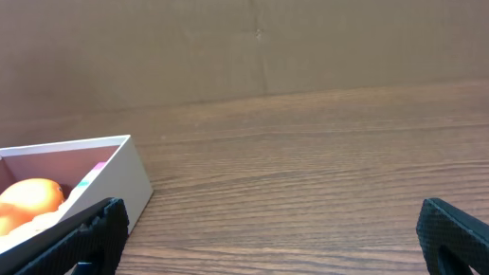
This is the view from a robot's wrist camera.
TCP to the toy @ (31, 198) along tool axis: 202 mm
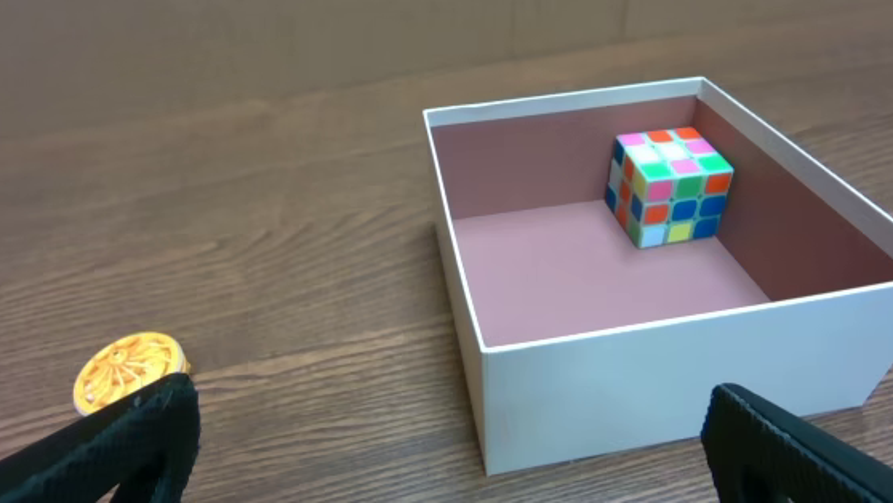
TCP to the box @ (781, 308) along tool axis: 85 mm
